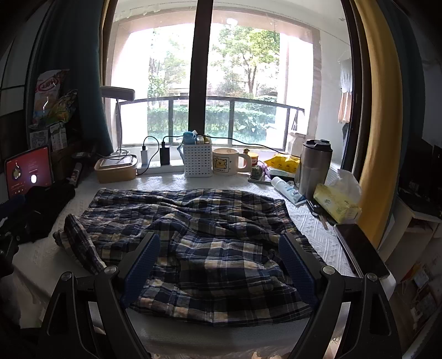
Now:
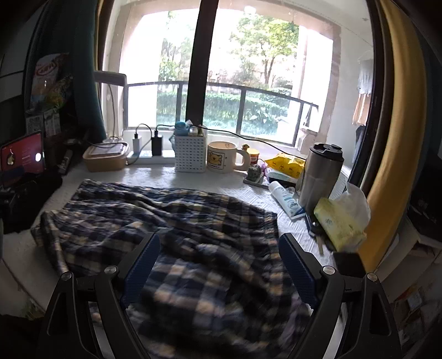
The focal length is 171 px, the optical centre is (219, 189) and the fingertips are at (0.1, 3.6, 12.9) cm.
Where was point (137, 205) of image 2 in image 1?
[161, 205]
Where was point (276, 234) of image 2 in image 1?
[287, 214]
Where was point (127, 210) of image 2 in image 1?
[152, 209]
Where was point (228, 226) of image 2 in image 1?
[247, 211]
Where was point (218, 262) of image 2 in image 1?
[249, 234]
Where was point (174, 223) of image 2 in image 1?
[199, 216]
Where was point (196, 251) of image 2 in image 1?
[228, 230]
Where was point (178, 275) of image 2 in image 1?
[220, 248]
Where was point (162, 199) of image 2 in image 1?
[182, 199]
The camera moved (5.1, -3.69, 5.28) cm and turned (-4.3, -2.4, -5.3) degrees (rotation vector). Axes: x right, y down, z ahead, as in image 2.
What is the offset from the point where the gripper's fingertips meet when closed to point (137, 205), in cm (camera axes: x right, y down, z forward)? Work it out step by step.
Same point in image 1: (161, 205)
Lens distortion: too large to triangulate
Depth by eye ≈ 33.1 cm
Right of the camera ≈ -17.3 cm
Down from the camera ≈ 3.4 cm
Offset = (right, down, depth) - fingertips = (-17.3, 3.4, 33.1) - (0.1, 3.6, 12.9) = (-17.4, -0.2, 20.2) cm
If I closed now, would that point be between the fingertips? no
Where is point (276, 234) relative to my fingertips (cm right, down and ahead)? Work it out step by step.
Same point in image 1: (287, 214)
Lens distortion: small
Corrected for the turn = (287, 214) rotated by (4.3, 2.4, 5.3) degrees = (293, 208)
Parallax in y = 208 - 234 = -26 px
Pixels from centre = 208 - 189 = 19 px
Depth = (focal length × move down - pixels from centre × move ahead) / parallax = (171 × (-3.69) - 19 × 5.28) / (-26) = (-630.99 - 100.32) / (-26) = -731.31 / (-26) = 28.1 cm
Right of the camera ≈ 10.1 cm
Down from the camera ≈ 7.9 cm
Offset = (right, down, depth) - fingertips = (10.1, 7.9, 28.1) - (0.1, 3.6, 12.9) = (10.0, 4.3, 15.2) cm
If I closed now, would that point be between the fingertips? no
